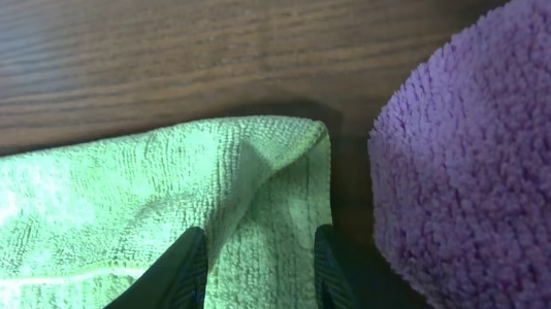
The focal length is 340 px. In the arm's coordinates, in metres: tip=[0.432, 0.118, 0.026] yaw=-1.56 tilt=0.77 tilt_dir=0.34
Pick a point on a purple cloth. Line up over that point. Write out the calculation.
Purple cloth: at (479, 141)
Where the gripper would land: (274, 248)
Gap right in the picture ~ 0.058 m
Gap up in the picture ~ 0.026 m
Picture right, in the arm's axes = (cos(yaw), sin(yaw)) = (cos(-1.56), sin(-1.56)) = (0.011, -1.000)
Picture up, in the arm's axes = (-sin(yaw), cos(yaw)) = (1.000, 0.011)
Move = gap right * picture right + gap up * picture up = 0.058 * (0.011, -1.000) + 0.026 * (1.000, 0.011) = (0.027, -0.058) m
Goal = tip + move = (0.432, 0.118) + (0.027, -0.058) = (0.459, 0.060) m
Distance to move = sqrt(0.027**2 + (-0.058)**2) = 0.064 m
Lined up before the move (within 0.02 m)? 0.064 >= 0.02, so no
